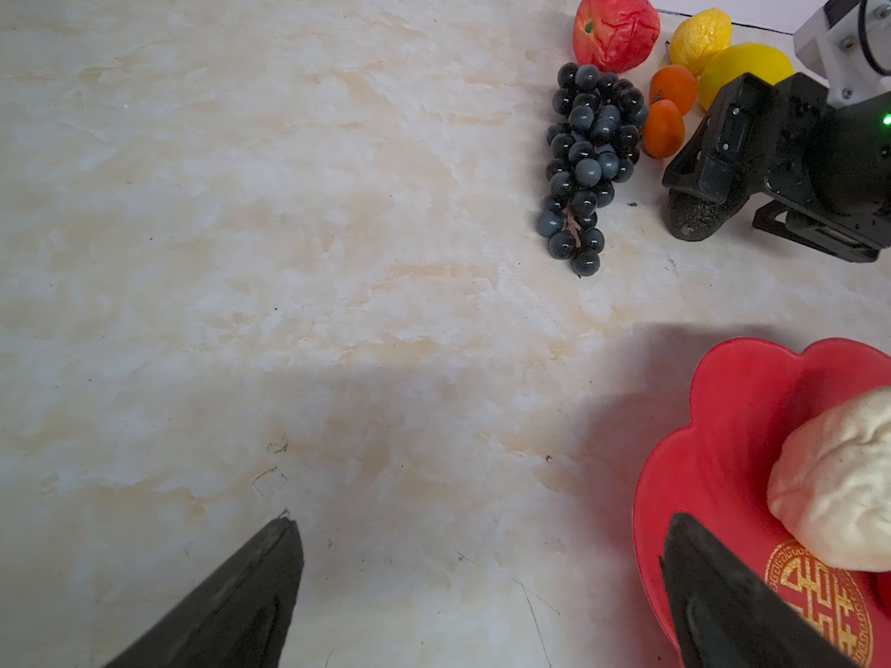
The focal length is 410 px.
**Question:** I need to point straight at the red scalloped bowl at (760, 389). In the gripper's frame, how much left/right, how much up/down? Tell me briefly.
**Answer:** It's 16.2 centimeters right and 5.6 centimeters down.

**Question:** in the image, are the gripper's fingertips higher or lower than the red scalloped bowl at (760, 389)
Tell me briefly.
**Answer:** The gripper's fingertips are lower in the image.

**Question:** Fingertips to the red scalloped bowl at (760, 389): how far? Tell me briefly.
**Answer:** My estimate: 21.3 centimeters.

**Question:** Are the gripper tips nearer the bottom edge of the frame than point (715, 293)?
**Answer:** Yes.

